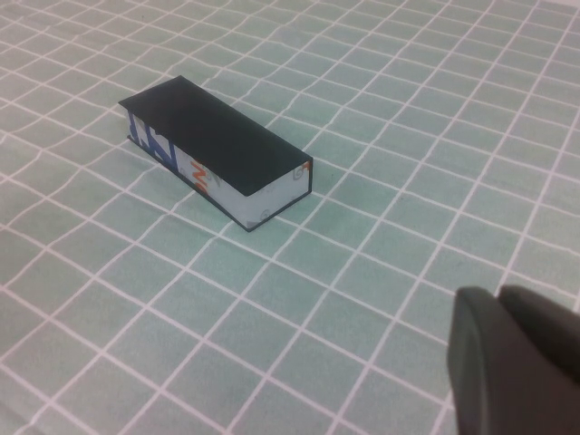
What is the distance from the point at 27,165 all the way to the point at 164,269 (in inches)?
7.03

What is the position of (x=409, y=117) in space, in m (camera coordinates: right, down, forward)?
(0.117, -0.109, 0.535)

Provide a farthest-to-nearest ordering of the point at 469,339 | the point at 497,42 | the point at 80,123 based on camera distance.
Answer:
1. the point at 497,42
2. the point at 80,123
3. the point at 469,339

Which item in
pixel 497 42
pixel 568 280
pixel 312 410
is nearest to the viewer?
pixel 312 410

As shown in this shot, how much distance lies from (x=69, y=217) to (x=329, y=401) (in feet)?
0.811

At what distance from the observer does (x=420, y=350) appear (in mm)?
347

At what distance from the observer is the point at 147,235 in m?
0.417

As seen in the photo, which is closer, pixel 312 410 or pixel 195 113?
pixel 312 410

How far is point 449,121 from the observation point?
20.82 inches

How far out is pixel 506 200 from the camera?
447 mm

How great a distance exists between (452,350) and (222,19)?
64.1cm

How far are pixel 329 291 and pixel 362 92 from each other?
0.265 meters

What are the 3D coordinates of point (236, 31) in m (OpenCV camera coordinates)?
(-0.062, -0.236, 0.659)

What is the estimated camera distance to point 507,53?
24.56 inches

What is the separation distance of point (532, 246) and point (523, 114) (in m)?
0.182

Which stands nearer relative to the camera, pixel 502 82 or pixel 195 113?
pixel 195 113

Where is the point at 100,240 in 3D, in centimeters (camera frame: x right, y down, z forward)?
(-14.0, 0.8, 41.3)

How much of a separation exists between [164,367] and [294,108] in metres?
0.301

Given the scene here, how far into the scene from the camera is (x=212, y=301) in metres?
0.376

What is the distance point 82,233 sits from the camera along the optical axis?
41.8 centimetres

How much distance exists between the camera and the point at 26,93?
0.562 meters

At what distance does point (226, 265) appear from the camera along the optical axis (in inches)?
15.68

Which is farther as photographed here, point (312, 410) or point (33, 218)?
point (33, 218)
